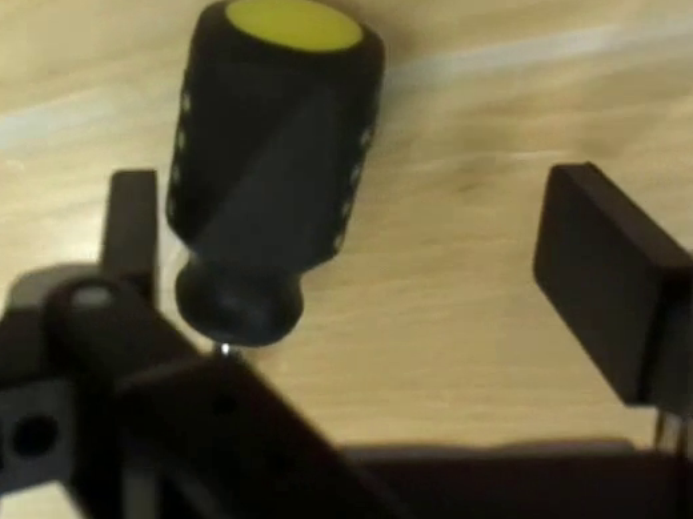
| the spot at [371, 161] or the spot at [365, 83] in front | The spot at [365, 83] |
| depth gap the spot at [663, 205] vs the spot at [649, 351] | 4.2 centimetres |
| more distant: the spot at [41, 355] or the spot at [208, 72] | The spot at [208, 72] |
